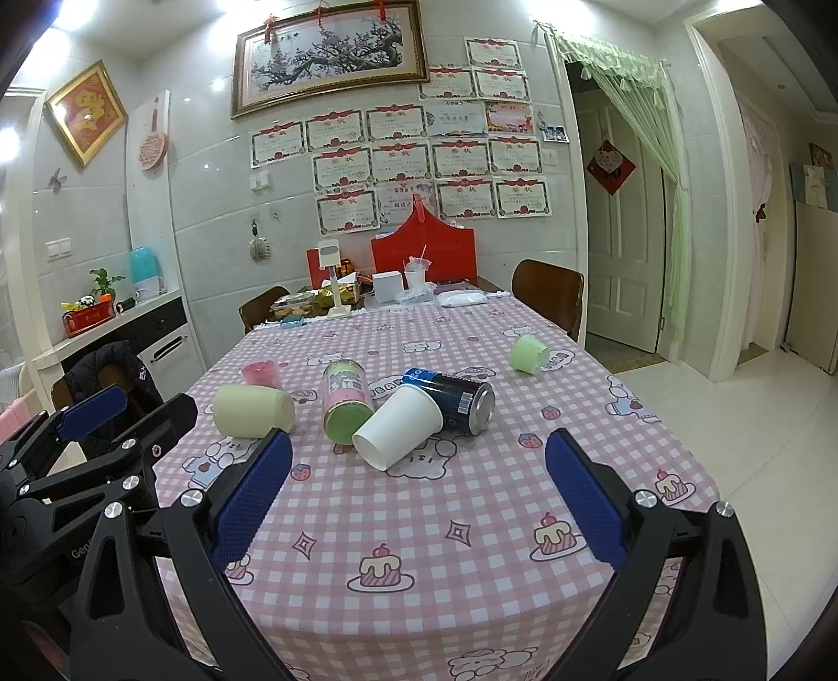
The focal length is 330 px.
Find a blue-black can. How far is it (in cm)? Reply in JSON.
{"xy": [466, 403], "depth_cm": 36.0}
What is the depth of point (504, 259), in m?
1.486
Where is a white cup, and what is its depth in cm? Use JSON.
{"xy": [408, 417], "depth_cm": 35.0}
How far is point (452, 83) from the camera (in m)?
1.164
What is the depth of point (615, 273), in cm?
208.1
